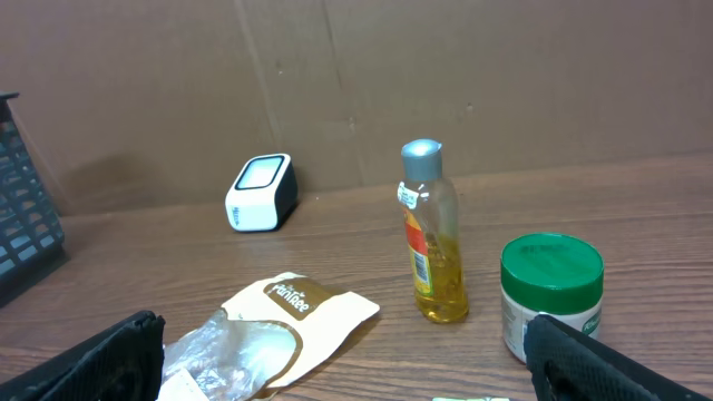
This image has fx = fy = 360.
### The bottle seen at (427,191) is how far from the green cap seen at (550,262) in centimetres?
10.1

### Camera distance of the green cap seen at (550,262) in centimetres?
25.3

### Width of the bottle please. Answer in centimetres.
4.3

### The bottle or the snack bag: which one is farther away from the camera?
snack bag

